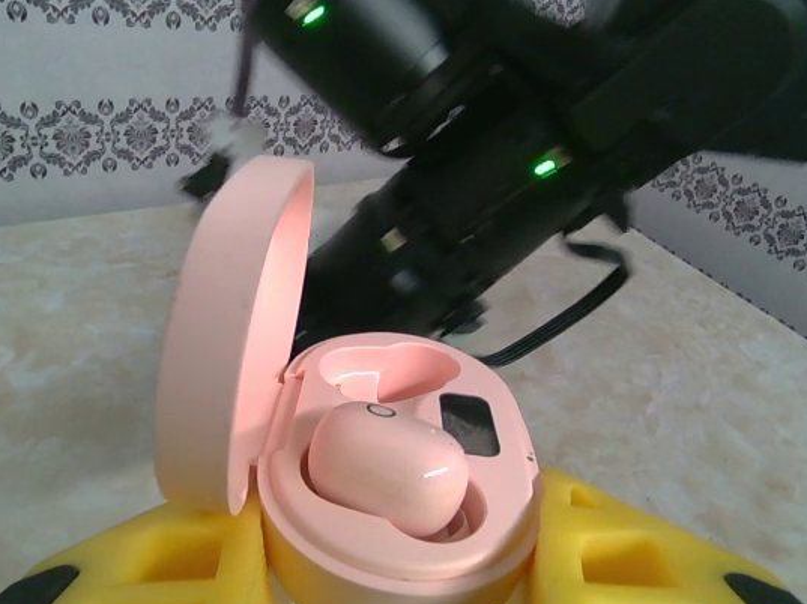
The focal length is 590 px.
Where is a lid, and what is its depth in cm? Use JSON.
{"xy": [232, 334], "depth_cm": 5.9}
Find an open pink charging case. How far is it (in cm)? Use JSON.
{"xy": [420, 588], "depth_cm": 6.5}
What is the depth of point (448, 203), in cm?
19.9
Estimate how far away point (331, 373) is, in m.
0.103
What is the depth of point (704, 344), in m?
0.610
